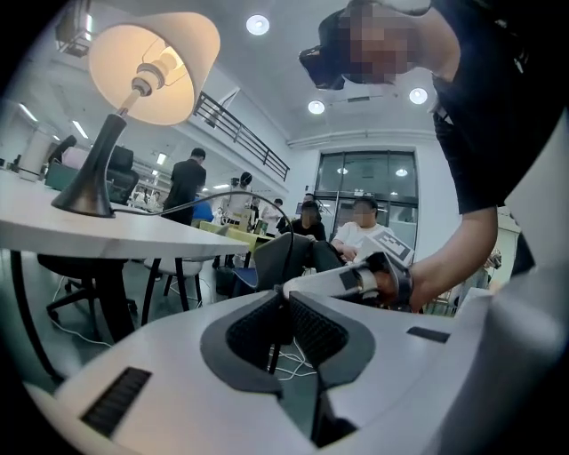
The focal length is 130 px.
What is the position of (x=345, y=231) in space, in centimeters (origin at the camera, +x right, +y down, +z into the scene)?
(53.7, 3.4, 113.4)

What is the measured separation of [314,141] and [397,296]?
5738 mm

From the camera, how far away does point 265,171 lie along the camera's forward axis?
415.7cm

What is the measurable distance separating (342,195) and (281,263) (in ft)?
13.92

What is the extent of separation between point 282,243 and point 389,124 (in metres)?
5.37

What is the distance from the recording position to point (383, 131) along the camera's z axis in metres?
3.23

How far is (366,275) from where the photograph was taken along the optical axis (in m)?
0.14

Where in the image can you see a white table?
(107,233)

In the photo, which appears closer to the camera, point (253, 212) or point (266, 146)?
point (253, 212)

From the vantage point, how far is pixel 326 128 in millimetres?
4304

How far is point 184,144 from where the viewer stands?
244.8 centimetres

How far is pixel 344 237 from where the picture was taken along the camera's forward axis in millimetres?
1111

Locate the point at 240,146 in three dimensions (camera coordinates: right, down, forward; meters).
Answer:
(-1.257, -2.315, 3.372)

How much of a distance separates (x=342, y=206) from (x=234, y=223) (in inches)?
146.46

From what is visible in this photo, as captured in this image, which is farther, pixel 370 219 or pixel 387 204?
pixel 387 204

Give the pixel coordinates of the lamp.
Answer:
(153, 65)

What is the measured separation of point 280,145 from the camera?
4.78 m

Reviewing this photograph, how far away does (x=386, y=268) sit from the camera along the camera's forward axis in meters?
0.14

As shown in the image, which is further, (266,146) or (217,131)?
(266,146)
